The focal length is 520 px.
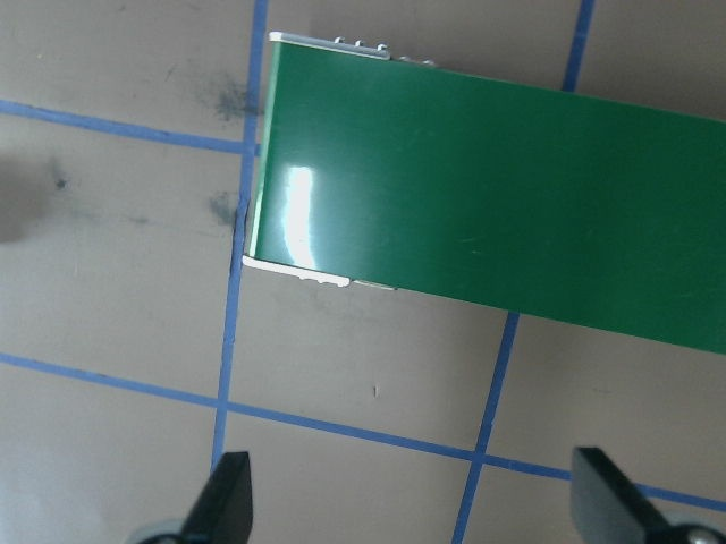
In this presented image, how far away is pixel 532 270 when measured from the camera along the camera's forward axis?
363 millimetres

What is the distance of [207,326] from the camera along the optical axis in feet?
1.554

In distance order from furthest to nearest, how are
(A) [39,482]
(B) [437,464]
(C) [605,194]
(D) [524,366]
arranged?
(A) [39,482] > (B) [437,464] > (D) [524,366] > (C) [605,194]

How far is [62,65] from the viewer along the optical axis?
1.424 feet

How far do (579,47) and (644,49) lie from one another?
0.047 metres

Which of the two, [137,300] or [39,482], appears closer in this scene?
[137,300]

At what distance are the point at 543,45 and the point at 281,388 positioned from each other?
1.177ft

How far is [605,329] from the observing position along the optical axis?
367mm

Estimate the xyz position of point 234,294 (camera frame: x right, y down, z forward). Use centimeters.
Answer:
(-12.0, 2.2, 46.4)

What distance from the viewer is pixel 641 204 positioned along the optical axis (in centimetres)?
34.6

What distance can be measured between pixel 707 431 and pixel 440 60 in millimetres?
383

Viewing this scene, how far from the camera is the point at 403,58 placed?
1.301 feet

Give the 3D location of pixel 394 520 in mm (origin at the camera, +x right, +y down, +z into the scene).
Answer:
(24, 241, 500)

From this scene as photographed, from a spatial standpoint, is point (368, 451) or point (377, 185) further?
point (368, 451)

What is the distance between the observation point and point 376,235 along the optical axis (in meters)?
0.368

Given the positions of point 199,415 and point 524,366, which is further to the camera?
point 199,415

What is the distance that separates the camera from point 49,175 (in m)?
0.457

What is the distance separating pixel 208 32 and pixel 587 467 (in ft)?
1.354

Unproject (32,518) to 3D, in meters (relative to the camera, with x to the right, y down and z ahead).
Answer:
(-0.353, 0.262, 0.545)

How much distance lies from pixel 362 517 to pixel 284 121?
372 millimetres

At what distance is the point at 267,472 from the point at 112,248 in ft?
0.827

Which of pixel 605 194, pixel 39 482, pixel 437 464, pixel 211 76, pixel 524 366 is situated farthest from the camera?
pixel 39 482

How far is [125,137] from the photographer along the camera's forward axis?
44.2 cm
